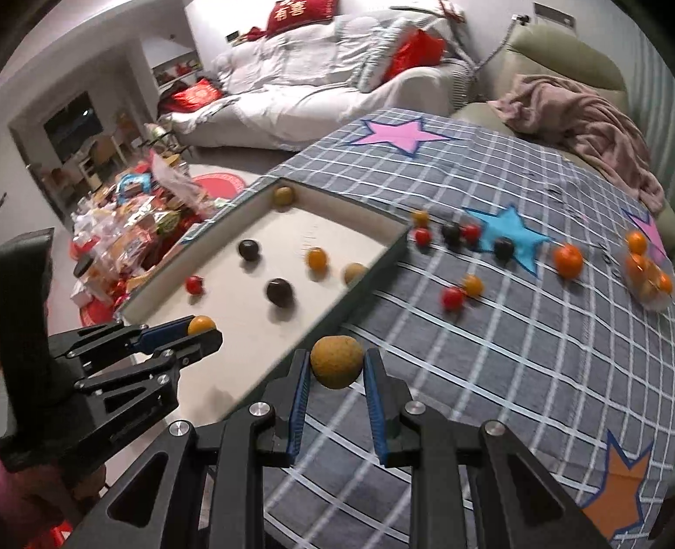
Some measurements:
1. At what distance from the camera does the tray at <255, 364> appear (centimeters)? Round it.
About 22 centimeters
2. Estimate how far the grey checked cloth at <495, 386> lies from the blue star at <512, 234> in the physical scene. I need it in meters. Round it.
About 0.18 meters
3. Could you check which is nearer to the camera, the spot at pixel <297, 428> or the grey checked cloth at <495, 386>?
The spot at pixel <297, 428>
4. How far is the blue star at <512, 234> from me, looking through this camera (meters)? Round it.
About 0.27 meters
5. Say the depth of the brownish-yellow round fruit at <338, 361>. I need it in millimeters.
About 104 millimeters
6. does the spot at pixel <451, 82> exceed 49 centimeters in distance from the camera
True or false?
True
